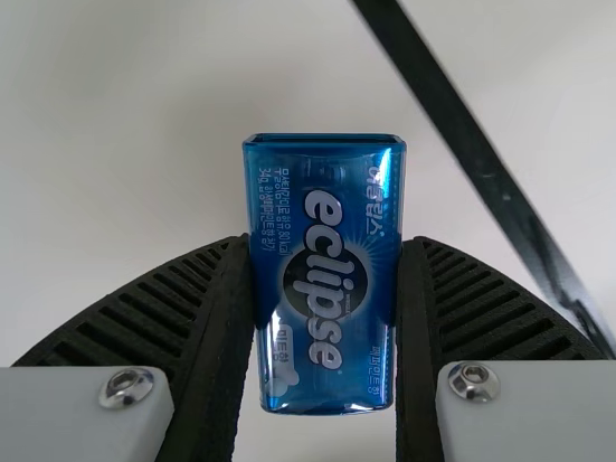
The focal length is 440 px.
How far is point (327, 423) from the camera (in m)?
0.231
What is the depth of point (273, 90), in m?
0.214
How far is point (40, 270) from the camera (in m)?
0.234
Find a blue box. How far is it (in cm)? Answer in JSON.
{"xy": [324, 192], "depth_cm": 10.3}
